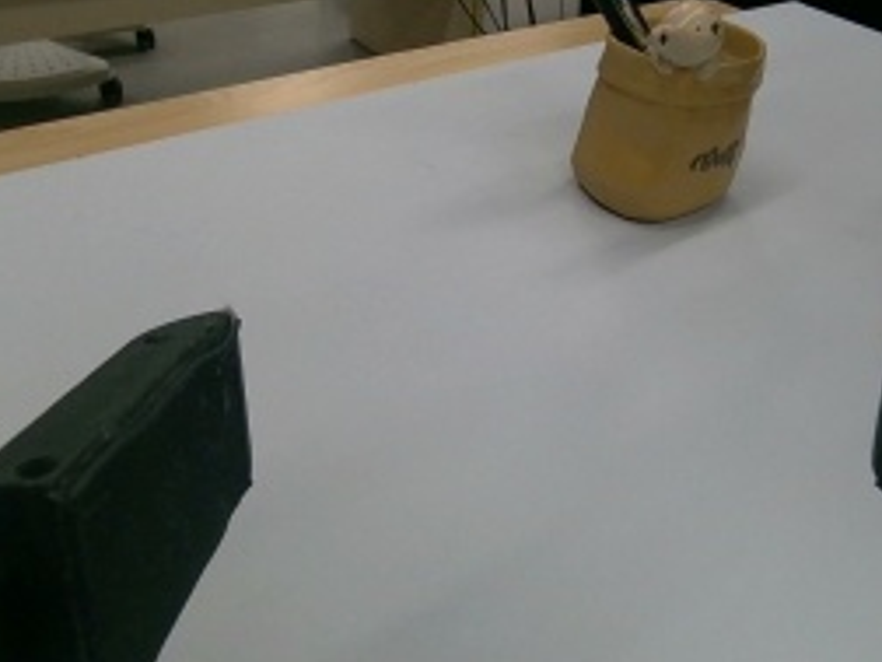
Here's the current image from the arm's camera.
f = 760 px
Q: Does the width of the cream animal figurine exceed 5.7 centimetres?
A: no
